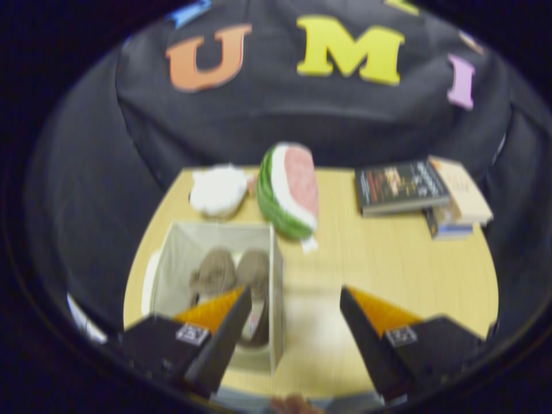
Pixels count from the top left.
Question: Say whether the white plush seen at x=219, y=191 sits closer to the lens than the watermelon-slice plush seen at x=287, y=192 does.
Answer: nope

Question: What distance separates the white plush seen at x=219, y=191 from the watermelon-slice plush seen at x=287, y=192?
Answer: 179 millimeters

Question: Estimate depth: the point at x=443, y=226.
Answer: 353 millimeters

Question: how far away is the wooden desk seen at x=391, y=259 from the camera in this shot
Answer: 363 millimeters

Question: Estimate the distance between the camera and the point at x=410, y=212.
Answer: 455 millimeters

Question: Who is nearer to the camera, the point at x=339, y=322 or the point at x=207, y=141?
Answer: the point at x=339, y=322

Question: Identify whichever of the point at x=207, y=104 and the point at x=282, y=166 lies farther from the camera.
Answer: the point at x=207, y=104

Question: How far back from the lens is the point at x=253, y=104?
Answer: 547 millimeters

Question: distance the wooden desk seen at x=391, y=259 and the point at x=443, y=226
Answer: 207 millimeters

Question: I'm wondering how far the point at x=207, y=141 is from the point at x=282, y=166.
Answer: 448 millimeters

